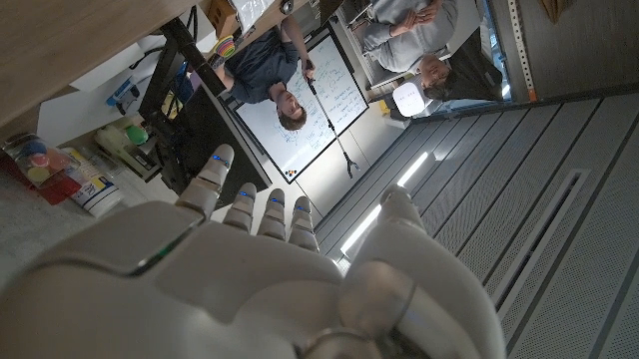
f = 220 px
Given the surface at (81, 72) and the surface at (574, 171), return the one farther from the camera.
the surface at (574, 171)
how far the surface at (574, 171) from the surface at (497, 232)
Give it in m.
0.57 m
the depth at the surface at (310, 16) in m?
2.23 m
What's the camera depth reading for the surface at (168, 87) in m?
0.57 m
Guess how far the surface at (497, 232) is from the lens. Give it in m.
1.35 m
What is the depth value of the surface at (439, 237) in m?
1.56 m
